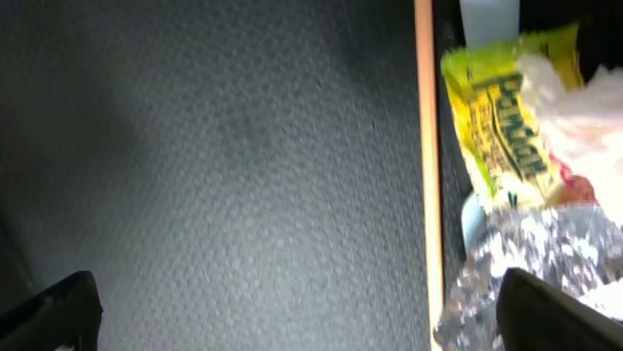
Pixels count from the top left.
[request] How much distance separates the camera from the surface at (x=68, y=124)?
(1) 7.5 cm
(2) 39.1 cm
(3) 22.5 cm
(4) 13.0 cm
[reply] (3) 22.5 cm
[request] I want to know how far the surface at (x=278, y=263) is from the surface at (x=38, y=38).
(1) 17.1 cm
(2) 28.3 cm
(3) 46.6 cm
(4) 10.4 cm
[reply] (1) 17.1 cm
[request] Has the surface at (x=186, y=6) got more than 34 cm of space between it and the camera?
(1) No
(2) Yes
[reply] (1) No
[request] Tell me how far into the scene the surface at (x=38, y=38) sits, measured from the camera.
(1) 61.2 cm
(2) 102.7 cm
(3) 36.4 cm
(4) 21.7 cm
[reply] (4) 21.7 cm
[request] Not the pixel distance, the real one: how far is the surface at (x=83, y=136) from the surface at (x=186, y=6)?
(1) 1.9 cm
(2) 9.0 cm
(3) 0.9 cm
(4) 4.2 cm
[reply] (2) 9.0 cm
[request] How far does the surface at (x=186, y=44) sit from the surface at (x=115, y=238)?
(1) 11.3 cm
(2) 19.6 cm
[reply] (1) 11.3 cm
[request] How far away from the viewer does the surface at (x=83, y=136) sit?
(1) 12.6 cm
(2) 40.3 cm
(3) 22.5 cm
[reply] (3) 22.5 cm
